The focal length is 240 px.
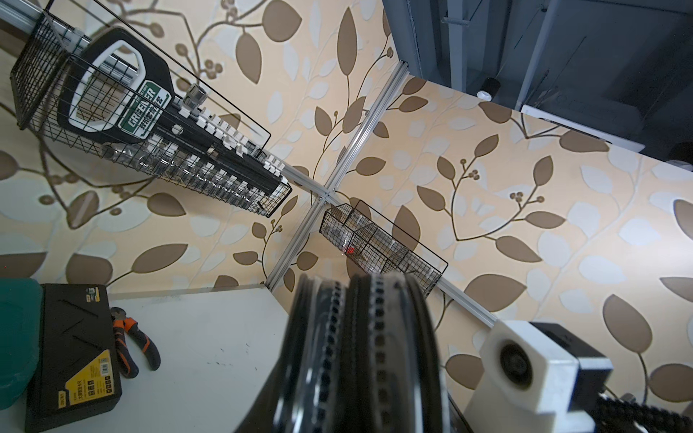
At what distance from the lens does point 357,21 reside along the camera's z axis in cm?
66.9

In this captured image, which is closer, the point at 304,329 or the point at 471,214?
the point at 304,329

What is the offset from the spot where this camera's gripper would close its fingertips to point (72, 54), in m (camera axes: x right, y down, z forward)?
(-0.282, -0.206, 0.154)

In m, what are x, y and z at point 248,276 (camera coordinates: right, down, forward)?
(-0.345, 0.202, 0.864)

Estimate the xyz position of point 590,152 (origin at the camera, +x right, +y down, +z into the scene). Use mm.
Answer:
(642, -155, 632)

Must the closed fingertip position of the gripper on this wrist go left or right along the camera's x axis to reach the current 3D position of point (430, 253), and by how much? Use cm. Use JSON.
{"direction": "right", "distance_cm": 26.0}

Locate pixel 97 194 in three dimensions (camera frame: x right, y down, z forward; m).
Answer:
(-0.448, -0.037, 0.437)

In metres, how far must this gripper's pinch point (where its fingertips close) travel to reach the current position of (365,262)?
0.606

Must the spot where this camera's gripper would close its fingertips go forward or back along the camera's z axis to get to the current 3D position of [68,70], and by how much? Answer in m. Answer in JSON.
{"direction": "forward", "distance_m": 0.158}

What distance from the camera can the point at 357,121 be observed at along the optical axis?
89.0 cm

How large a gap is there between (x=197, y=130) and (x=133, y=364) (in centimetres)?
38.7

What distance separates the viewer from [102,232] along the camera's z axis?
0.471 m

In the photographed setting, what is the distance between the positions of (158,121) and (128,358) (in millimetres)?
379

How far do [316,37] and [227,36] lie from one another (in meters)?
0.226

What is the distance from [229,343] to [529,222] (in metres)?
0.837

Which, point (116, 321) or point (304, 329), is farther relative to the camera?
point (116, 321)

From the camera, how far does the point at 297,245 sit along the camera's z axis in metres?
0.950

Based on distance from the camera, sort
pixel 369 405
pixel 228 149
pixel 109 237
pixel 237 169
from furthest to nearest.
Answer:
pixel 109 237
pixel 237 169
pixel 228 149
pixel 369 405

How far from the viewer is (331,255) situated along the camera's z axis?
90.3 cm

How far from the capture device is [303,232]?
94.5 cm

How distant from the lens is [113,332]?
43.4 cm

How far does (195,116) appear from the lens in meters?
0.355

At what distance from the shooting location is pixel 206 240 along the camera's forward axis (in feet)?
2.159

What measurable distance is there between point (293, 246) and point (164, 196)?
48.9 centimetres

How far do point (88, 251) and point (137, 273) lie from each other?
0.366 feet

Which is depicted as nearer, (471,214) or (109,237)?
(109,237)

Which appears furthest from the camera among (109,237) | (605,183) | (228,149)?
(605,183)
